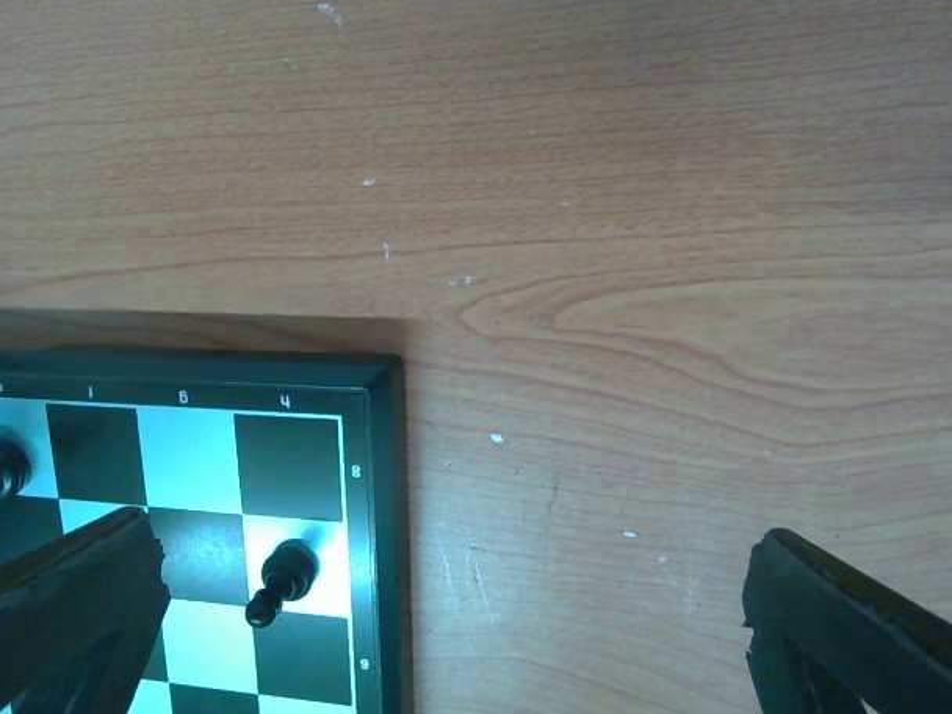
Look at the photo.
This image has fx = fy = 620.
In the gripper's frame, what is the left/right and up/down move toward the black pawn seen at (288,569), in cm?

Aligning the claw with the black pawn seen at (288,569) in the end effector's frame takes 5.0 cm to the left and 6.6 cm down.

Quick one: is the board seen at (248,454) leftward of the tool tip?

yes

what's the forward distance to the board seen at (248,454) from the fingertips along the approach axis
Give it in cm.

Projected onto the approach axis, the distance from the fingertips to the board seen at (248,454) comes to 7.3 cm.

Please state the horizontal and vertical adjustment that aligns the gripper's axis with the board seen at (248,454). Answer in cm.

To line the gripper up with the board seen at (248,454) in its own frame, it should move 6.2 cm to the left and 3.6 cm down.

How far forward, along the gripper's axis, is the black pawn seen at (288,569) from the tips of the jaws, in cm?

Counting only the direction the gripper points, the black pawn seen at (288,569) is ahead of the jaw tips by 5.9 cm.

